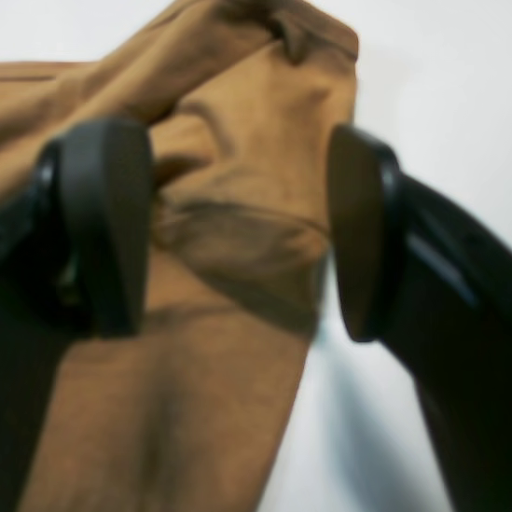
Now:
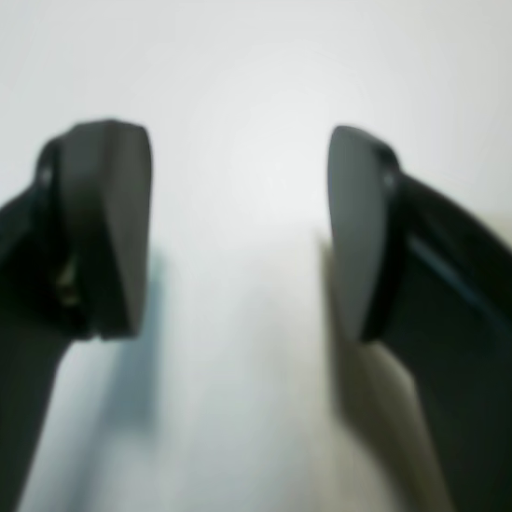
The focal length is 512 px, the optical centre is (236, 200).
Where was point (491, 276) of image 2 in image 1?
on the gripper
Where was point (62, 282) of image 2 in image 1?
on the gripper
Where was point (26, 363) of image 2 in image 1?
on the gripper
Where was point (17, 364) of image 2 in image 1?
on the gripper
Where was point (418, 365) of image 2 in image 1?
on the gripper
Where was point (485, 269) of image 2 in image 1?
on the gripper
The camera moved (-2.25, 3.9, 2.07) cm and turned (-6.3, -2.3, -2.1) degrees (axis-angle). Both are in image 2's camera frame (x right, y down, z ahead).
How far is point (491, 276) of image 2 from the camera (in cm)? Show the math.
In image 1: it moves with the camera, so can't triangulate
Depth ≈ 6.7 cm
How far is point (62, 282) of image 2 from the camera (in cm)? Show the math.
In image 1: it moves with the camera, so can't triangulate
Depth ≈ 8.3 cm
